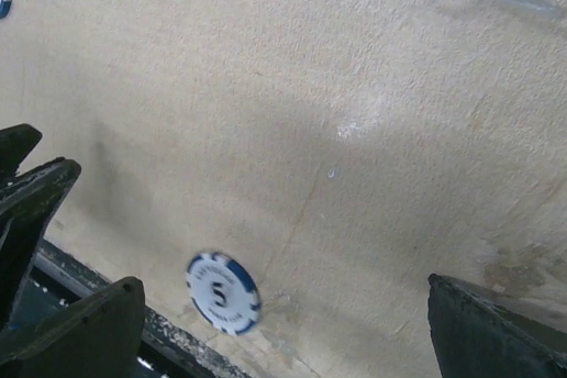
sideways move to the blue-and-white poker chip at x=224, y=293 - 27mm to the left
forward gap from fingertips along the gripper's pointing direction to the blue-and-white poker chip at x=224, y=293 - 35mm
